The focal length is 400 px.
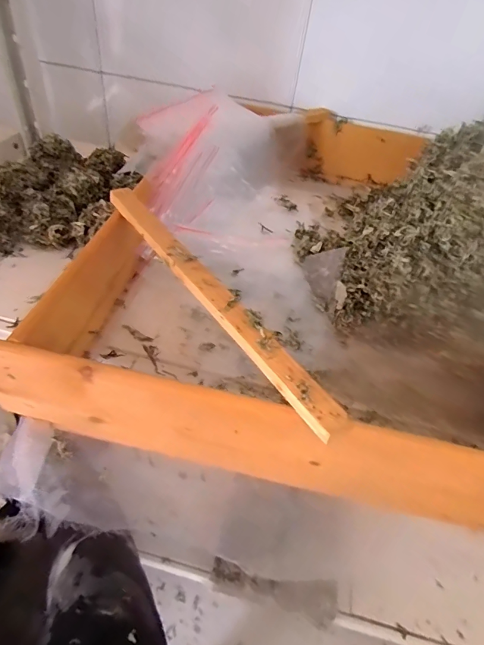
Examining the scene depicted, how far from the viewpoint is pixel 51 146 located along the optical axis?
19.06 inches

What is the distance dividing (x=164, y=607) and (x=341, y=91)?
1.053 meters

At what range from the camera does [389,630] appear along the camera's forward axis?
778 mm

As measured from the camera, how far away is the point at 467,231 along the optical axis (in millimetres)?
347

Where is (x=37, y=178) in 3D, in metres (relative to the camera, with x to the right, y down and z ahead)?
(-0.232, -0.163, 0.447)

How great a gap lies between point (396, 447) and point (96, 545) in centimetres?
49.9

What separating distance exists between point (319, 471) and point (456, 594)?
862 millimetres

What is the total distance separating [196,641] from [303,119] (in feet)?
3.291

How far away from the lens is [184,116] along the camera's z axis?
17.38 inches

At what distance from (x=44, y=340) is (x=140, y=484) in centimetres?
72.6

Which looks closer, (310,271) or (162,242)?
(162,242)

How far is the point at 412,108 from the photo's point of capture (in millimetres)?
657

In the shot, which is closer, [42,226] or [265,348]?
[265,348]

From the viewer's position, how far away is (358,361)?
1.234 feet

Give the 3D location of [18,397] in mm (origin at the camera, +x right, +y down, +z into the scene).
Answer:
(-155, 52, 276)

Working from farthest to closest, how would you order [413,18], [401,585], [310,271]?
[401,585] > [413,18] > [310,271]

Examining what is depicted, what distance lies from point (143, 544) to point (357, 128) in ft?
2.780

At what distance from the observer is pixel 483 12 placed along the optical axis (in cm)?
57.3

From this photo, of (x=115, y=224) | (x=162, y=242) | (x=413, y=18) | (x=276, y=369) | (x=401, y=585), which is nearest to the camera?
(x=276, y=369)

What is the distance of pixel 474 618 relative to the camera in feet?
2.792

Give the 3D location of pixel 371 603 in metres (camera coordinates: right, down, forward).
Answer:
(0.257, 0.557, 0.809)

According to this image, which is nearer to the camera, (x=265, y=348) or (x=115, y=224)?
(x=265, y=348)

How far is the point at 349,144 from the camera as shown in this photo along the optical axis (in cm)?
58.6
